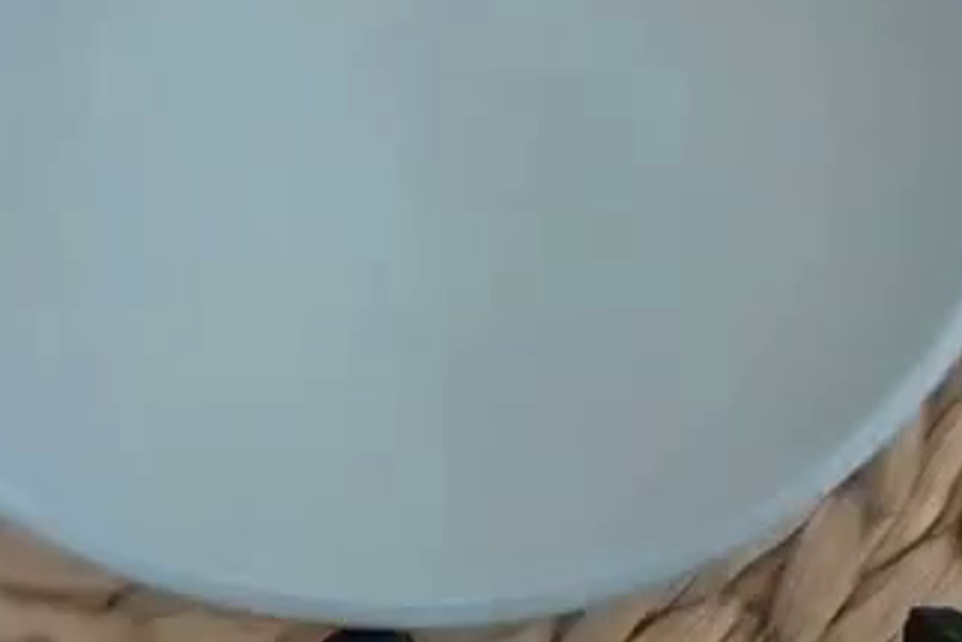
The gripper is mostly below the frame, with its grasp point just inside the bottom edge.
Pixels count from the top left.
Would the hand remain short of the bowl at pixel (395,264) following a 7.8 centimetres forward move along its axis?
nope
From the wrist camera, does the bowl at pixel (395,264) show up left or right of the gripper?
From what I can see, left.
